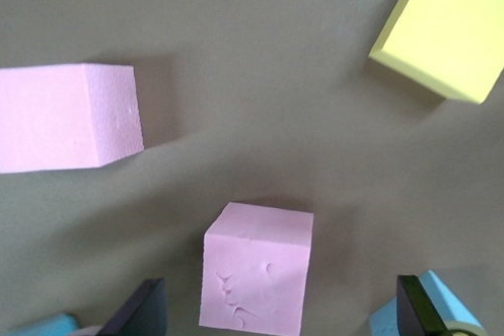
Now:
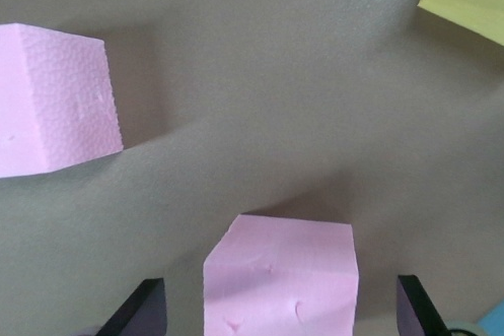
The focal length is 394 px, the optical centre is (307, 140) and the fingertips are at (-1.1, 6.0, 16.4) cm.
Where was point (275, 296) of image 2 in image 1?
[253, 260]
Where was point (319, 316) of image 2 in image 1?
[282, 274]
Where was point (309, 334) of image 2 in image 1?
[275, 286]
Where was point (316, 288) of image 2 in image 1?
[282, 255]
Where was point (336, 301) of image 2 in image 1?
[294, 264]
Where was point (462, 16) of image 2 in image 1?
[398, 68]
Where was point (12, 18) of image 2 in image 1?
[72, 52]
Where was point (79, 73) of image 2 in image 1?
[117, 94]
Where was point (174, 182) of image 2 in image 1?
[182, 175]
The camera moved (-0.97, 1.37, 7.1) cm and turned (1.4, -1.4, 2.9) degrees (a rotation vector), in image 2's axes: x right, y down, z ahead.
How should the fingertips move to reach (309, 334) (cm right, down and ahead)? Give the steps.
Same point in image 1: (275, 286)
Lens distortion: small
Corrected for the turn = (275, 286) rotated by (-1.4, 1.4, -2.9) degrees = (292, 298)
Parallax in y = 298 - 334 = -36 px
Pixels from centre = 298 - 140 = 158 px
Depth = (focal length × move down - pixels from centre × move ahead) / parallax = (394 × 1.37 - 158 × 7.1) / (-36) = (539.78 - 1121.8) / (-36) = -582.02 / (-36) = 16.2 cm
Right of the camera = (x - centre x) × depth / focal length = (309 - 307) × 16.2 / 394 = 0.1 cm
Down from the camera = (y - centre y) × depth / focal length = (334 - 140) × 16.2 / 394 = 8.0 cm
Offset = (right, down, depth) - fingertips = (0.1, 8.0, 16.2) - (-1.1, 6.0, 16.4) = (1.2, 2.0, -0.2) cm
Would the fingertips close on that exact spot? no
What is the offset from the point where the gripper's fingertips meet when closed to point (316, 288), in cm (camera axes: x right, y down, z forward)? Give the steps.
Same point in image 1: (282, 255)
Lens distortion: small
Corrected for the turn = (282, 255) rotated by (-1.4, 1.4, -2.9) degrees = (298, 266)
Parallax in y = 266 - 288 = -22 px
Pixels from centre = 266 - 140 = 126 px
Depth = (focal length × move down - pixels from centre × move ahead) / parallax = (394 × 1.37 - 126 × 7.1) / (-22) = (539.78 - 894.6) / (-22) = -354.82 / (-22) = 16.1 cm
Right of the camera = (x - centre x) × depth / focal length = (316 - 307) × 16.1 / 394 = 0.4 cm
Down from the camera = (y - centre y) × depth / focal length = (288 - 140) × 16.1 / 394 = 6.0 cm
Offset = (right, down, depth) - fingertips = (0.4, 6.0, 16.1) - (-1.1, 6.0, 16.4) = (1.5, 0.0, -0.3) cm
Would the fingertips close on that exact spot? yes
